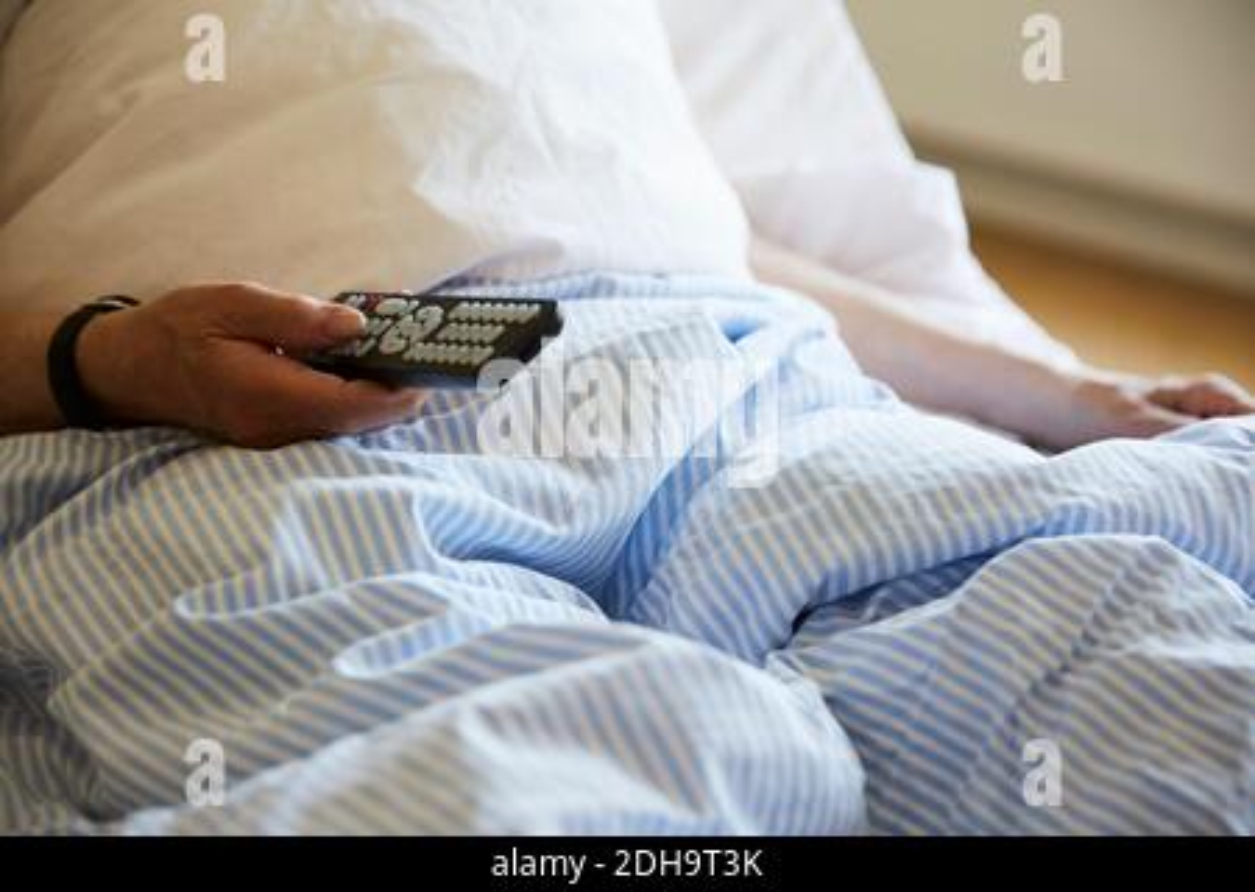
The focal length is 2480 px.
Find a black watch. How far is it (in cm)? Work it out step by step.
Position in the image: (68, 363)
Edges: (68, 425), (93, 302)
Apparent size = √((93 − 68)² + (425 − 302)²) = 126 px
Actual size ≈ 6.5 cm
Distance from the camera = focal length × actual size / apparent size = 2480 × 6.5 / 126 = 127.9 cm
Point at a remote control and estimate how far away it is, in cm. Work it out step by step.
Position in the image: (439, 338)
Edges: (310, 360), (561, 327)
Apparent size = √((561 − 310)² + (360 − 327)²) = 253 px
Actual size ≈ 12.1 cm
Distance from the camera = focal length × actual size / apparent size = 2480 × 12.1 / 253 = 118.6 cm
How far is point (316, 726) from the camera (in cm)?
107.2
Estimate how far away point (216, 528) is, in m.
1.174
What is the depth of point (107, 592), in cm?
117.3
